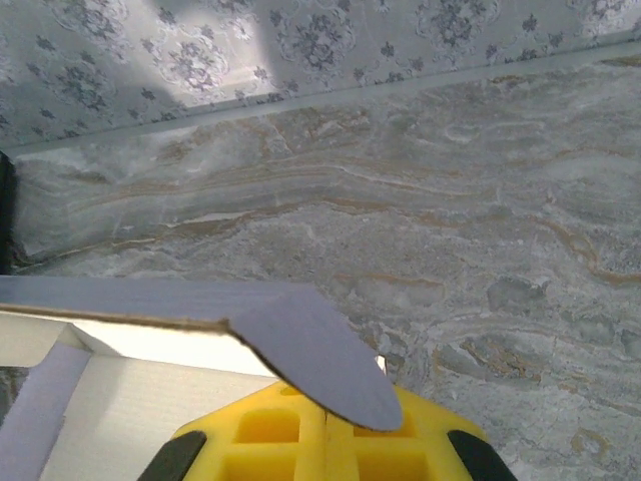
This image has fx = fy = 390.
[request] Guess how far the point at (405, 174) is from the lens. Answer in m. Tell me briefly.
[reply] It's about 0.283 m away.
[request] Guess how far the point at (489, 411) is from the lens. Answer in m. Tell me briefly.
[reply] It's about 0.196 m away.
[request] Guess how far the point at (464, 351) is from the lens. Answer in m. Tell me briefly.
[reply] It's about 0.213 m away.
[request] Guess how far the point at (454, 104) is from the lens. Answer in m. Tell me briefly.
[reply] It's about 0.310 m away.
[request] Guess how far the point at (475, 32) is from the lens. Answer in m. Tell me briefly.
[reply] It's about 0.324 m away.
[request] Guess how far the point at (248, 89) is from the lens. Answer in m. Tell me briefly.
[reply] It's about 0.372 m away.
